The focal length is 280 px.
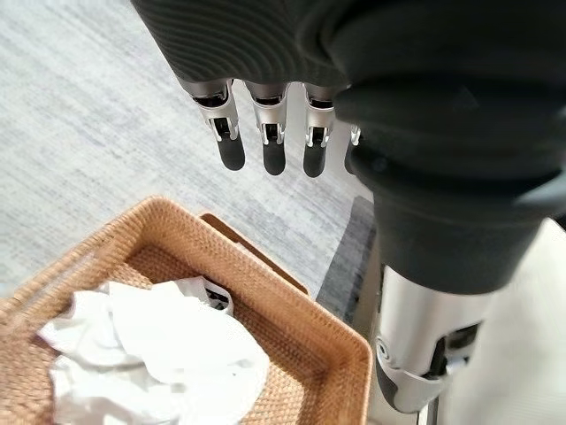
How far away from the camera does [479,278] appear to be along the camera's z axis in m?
0.07

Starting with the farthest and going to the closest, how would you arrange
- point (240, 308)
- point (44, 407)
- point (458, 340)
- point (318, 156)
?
point (240, 308) → point (44, 407) → point (318, 156) → point (458, 340)

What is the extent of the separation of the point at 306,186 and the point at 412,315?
843 mm

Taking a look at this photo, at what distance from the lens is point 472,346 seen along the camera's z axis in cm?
8.5

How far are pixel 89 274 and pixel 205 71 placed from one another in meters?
0.33

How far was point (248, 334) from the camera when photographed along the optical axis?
0.39 metres

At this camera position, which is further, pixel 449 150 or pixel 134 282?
pixel 134 282

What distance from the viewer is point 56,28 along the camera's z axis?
747 millimetres

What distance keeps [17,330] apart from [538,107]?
37.9 cm

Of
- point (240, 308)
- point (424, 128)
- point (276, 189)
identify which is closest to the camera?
point (424, 128)

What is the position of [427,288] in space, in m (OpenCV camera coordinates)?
(0.037, 0.016, 0.074)

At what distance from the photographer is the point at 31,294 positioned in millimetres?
247

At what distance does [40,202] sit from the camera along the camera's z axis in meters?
0.49

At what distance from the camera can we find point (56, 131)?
576 millimetres

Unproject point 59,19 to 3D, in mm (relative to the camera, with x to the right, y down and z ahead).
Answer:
(-650, -595, 775)

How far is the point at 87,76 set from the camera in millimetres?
705

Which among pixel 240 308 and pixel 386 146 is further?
pixel 240 308

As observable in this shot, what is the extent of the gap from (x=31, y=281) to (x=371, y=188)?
307mm

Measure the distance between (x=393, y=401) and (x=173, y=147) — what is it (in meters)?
0.75

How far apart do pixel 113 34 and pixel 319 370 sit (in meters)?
1.09

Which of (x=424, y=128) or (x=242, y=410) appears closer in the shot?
(x=424, y=128)

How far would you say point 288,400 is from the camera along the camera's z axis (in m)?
0.41

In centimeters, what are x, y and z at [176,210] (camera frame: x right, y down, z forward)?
(-14.8, -2.4, 36.6)
